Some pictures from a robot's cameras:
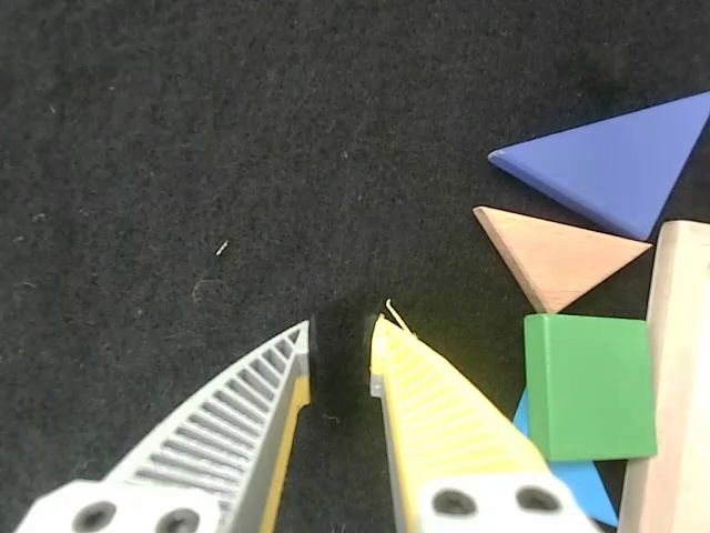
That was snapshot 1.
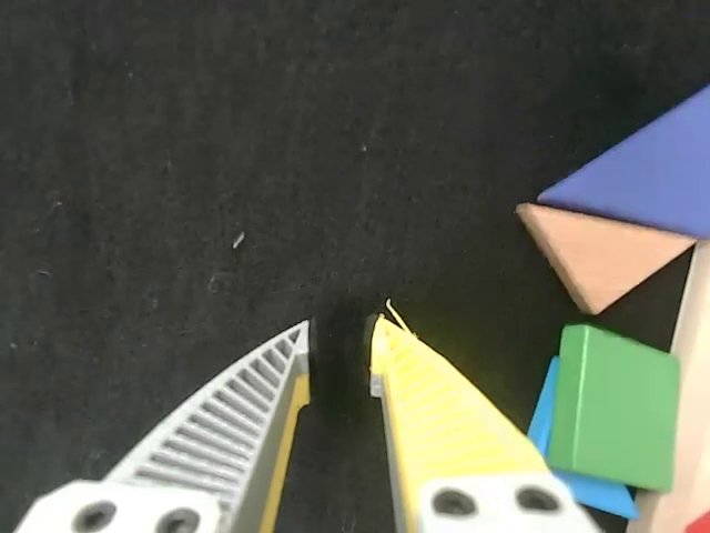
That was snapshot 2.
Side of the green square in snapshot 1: right.
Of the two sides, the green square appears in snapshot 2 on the right.
